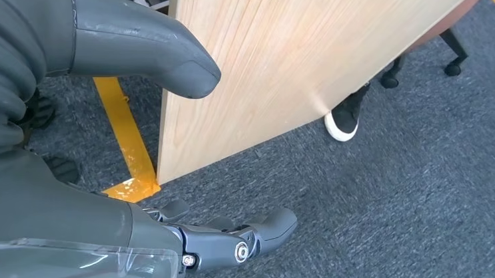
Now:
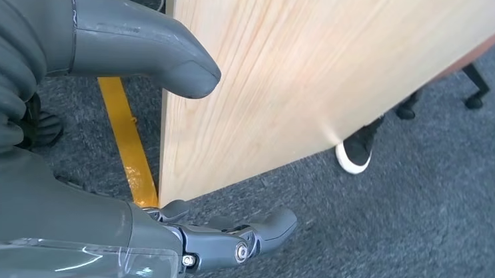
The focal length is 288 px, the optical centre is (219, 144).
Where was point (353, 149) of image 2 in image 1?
[341, 118]
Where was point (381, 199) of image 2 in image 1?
[369, 164]
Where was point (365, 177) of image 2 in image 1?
[353, 144]
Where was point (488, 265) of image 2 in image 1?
[467, 219]
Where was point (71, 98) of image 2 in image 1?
[60, 79]
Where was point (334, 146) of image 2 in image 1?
[323, 116]
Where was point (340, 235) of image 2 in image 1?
[332, 200]
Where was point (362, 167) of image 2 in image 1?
[350, 134]
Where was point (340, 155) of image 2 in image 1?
[329, 124]
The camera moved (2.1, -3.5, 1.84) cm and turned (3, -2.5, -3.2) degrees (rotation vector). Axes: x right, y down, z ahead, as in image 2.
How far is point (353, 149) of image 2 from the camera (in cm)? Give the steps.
Same point in image 1: (341, 118)
Lens distortion: small
Corrected for the turn = (341, 118) rotated by (-3, 2.5, 3.2) degrees = (357, 140)
Parallax in y = 140 - 149 = -9 px, too small to triangulate
Depth ≈ 103.5 cm
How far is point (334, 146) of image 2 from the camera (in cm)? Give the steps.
Same point in image 1: (323, 116)
Lens distortion: small
Corrected for the turn = (323, 116) rotated by (-3, 2.5, 3.2) degrees = (338, 137)
Parallax in y = 137 - 146 = -9 px, too small to triangulate
Depth ≈ 109.2 cm
